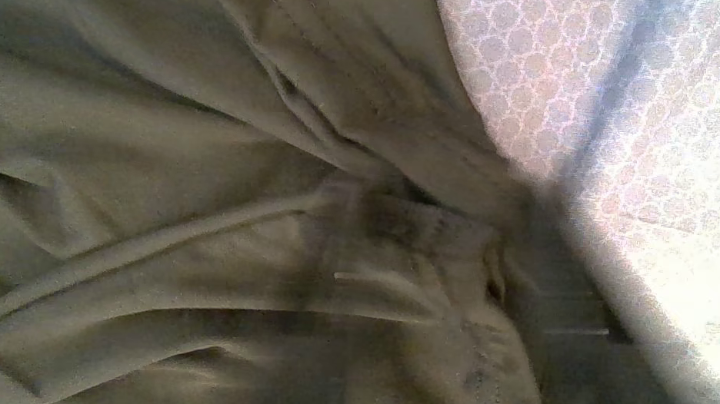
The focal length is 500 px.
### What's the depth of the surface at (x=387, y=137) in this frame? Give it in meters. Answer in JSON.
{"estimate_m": 0.12}

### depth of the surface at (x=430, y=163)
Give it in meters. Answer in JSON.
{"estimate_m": 0.13}

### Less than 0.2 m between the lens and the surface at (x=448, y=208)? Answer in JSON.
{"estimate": true}

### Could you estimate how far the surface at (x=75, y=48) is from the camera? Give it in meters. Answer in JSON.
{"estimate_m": 0.13}

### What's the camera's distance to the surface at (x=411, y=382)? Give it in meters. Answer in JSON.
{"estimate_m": 0.15}

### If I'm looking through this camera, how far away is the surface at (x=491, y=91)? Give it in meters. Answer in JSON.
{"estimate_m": 0.13}

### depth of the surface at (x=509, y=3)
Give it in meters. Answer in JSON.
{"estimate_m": 0.13}

